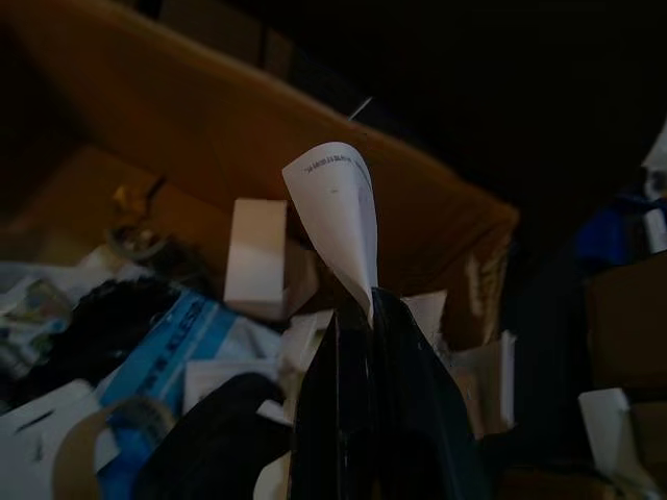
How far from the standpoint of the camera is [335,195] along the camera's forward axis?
97 mm

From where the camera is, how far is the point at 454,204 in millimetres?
281

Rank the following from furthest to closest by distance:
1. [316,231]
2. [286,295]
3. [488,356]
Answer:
[286,295] → [488,356] → [316,231]

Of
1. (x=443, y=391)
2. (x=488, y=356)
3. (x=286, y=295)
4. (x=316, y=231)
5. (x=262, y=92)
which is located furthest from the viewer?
(x=286, y=295)

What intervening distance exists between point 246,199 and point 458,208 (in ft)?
0.56

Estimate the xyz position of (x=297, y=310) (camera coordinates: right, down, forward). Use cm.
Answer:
(-3.2, 5.3, 37.0)

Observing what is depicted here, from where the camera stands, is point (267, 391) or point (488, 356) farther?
point (267, 391)

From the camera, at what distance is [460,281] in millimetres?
263

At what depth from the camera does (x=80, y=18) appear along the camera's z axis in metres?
0.27

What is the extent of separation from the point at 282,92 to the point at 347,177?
19.4 cm

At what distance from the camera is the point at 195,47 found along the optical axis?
0.27m

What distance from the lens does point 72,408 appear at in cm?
27.1

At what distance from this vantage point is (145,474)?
0.27m

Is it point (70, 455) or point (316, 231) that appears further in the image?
point (70, 455)

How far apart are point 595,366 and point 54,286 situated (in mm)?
945

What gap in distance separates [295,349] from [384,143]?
6.13 inches

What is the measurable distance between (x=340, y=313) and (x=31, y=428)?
10.57 inches

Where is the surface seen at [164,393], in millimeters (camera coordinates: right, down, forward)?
(-119, 100, 298)

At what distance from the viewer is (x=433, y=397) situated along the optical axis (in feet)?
0.23

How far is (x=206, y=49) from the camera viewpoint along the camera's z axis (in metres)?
0.27

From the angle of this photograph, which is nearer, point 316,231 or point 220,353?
point 316,231

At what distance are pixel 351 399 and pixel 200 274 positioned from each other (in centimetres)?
33.4

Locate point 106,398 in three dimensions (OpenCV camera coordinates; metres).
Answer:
(-0.152, 0.098, 0.283)
